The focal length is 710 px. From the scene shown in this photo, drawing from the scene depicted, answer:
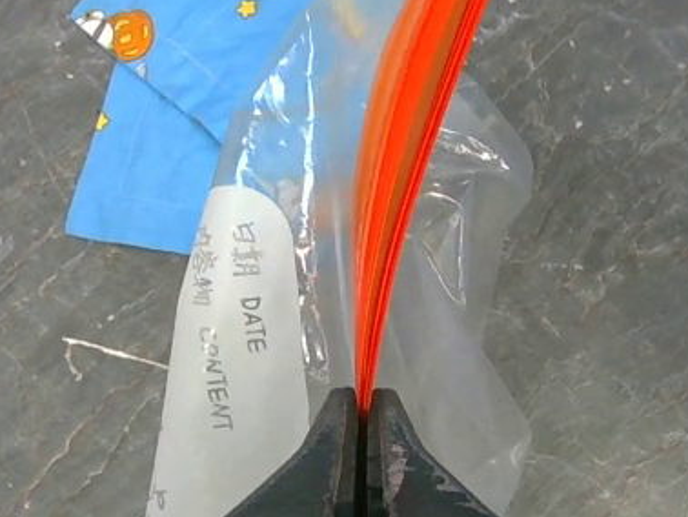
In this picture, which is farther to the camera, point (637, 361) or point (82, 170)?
point (82, 170)

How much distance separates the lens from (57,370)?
37.7 centimetres

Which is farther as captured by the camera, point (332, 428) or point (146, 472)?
point (146, 472)

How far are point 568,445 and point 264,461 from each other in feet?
0.65

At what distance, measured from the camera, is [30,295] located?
0.39 meters

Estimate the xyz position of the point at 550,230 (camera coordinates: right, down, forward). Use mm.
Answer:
(105, -14, 360)

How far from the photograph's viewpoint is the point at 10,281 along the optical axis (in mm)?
396

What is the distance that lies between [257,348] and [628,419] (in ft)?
0.72

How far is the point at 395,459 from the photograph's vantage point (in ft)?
0.34

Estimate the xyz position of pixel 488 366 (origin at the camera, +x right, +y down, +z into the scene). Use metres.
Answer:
(0.071, 0.053, 0.343)

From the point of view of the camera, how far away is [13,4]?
45.1 cm

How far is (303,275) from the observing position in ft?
0.62

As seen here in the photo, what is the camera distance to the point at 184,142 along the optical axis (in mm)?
402

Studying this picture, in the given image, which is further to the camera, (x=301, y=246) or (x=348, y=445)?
(x=301, y=246)

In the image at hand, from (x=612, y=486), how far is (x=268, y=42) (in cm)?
29.5

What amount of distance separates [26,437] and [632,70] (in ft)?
1.23

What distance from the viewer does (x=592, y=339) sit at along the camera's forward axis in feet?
1.12

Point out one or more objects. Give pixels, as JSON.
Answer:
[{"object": "clear zip-top bag", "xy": [259, 368]}]
